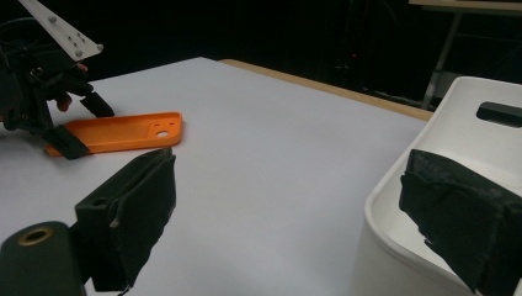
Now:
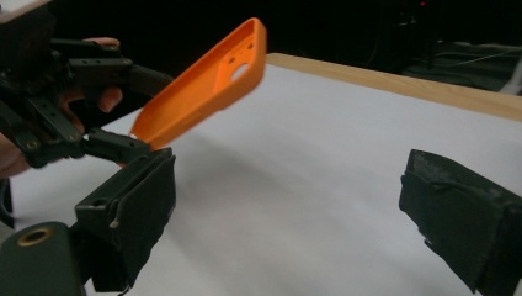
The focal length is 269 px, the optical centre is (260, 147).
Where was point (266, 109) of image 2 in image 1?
[223, 92]
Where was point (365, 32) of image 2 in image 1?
[307, 67]
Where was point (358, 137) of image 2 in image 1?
[302, 117]
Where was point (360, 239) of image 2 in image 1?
[301, 178]
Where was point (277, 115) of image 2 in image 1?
[233, 97]
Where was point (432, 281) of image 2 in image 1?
[355, 202]
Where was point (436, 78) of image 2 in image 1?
hidden
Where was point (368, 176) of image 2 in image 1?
[309, 141]
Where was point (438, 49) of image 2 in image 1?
hidden
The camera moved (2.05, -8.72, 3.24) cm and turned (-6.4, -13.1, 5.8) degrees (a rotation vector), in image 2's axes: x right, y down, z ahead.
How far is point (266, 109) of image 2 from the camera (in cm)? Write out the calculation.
Match in image 1: (223, 92)
Lens distortion: small
With the camera's turn undone = (223, 92) rotated by (6.4, 13.1, -5.8) degrees = (278, 61)
Shift in y = 61 − 109 = -48 px
Pixels from centre = 61 − 147 = -86 px
Depth = (focal length × move down − pixels from centre × move ahead) ÷ shift = (269 × (-8.72) − (-86) × 3.24) ÷ (-48) = (-2345.68 − (-278.64)) ÷ (-48) = -2067.04 ÷ (-48) = 43.1 cm
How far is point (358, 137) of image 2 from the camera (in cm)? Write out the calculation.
Match in image 1: (302, 117)
Lens distortion: small
With the camera's turn undone = (302, 117) rotated by (6.4, 13.1, -5.8) degrees = (365, 75)
Shift in y = 75 − 137 = -62 px
Pixels from centre = 75 − 147 = -72 px
Depth = (focal length × move down − pixels from centre × move ahead) ÷ shift = (269 × (-8.72) − (-72) × 3.24) ÷ (-62) = (-2345.68 − (-233.28)) ÷ (-62) = -2112.4 ÷ (-62) = 34.1 cm
